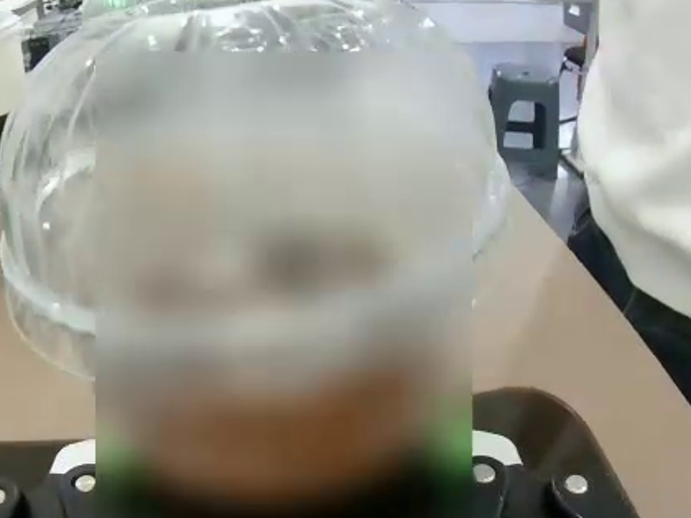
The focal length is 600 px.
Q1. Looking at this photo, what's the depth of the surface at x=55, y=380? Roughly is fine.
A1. 30 centimetres.

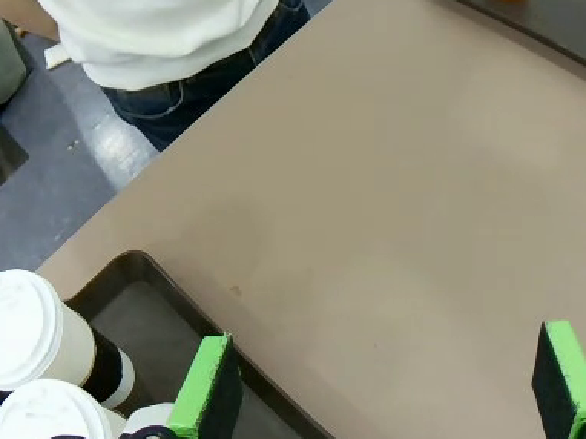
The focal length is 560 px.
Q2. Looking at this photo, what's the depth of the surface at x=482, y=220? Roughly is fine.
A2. 52 centimetres.

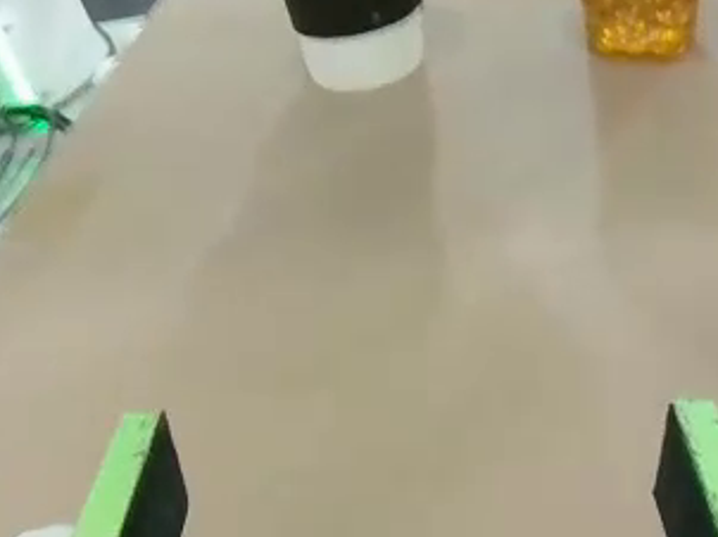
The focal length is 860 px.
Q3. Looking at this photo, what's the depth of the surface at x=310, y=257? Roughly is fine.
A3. 32 centimetres.

